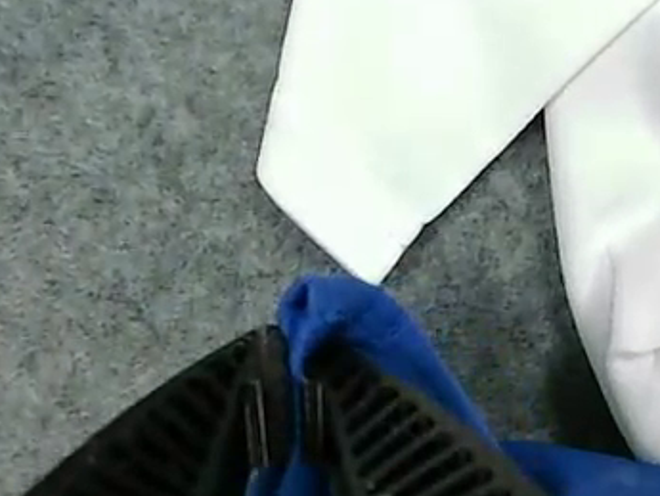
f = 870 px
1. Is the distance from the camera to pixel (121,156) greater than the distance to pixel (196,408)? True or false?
true
